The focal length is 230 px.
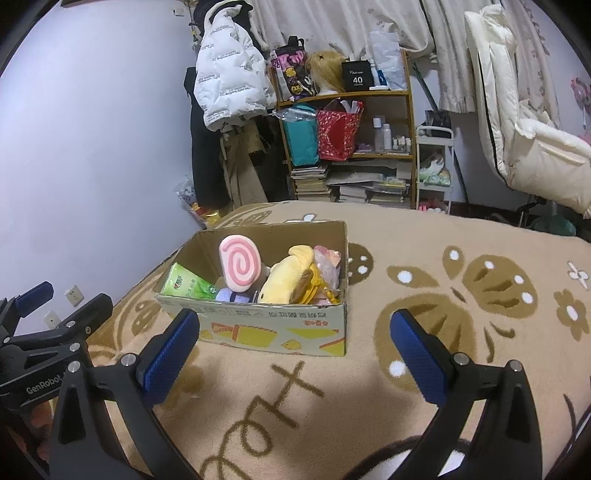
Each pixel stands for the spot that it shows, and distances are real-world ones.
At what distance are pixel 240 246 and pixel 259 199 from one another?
1.04m

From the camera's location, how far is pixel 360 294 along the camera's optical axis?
0.34 metres

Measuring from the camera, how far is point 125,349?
0.30m

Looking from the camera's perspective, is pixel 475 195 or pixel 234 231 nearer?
pixel 234 231

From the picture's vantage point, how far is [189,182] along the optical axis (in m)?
1.22

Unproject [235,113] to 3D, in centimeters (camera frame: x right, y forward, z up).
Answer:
(-25.0, 82.4, 55.5)

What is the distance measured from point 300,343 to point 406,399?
0.14m

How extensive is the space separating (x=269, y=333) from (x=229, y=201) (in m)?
1.13

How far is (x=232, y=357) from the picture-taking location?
280 mm

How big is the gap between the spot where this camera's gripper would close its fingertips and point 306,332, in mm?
117

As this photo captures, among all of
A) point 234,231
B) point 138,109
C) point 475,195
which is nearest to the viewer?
point 234,231

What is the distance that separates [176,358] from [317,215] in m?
0.52

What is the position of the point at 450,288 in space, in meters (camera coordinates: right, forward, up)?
(0.247, 0.298, -0.069)

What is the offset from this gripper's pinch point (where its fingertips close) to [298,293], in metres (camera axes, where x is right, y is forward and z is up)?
(0.002, 0.108, -0.014)

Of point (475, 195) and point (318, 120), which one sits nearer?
point (318, 120)

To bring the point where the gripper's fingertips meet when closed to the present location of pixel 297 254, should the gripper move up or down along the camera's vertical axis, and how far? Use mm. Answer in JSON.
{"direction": "up", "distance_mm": 25}

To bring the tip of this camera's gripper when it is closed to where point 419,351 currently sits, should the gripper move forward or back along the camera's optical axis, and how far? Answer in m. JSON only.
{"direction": "back", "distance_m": 0.055}

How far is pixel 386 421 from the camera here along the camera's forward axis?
176 mm

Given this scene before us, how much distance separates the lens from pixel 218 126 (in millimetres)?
902

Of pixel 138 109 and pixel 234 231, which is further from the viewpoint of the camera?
pixel 138 109

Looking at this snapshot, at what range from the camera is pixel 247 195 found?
129.3 centimetres

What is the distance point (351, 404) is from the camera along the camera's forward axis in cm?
20.5

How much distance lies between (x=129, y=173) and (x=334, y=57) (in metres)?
1.23

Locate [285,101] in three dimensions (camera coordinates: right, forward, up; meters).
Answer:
(-0.052, 1.020, 0.747)

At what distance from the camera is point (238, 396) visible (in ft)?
0.76

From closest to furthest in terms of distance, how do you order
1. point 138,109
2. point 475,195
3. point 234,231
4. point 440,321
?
point 440,321 → point 234,231 → point 138,109 → point 475,195

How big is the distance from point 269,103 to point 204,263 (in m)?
0.91
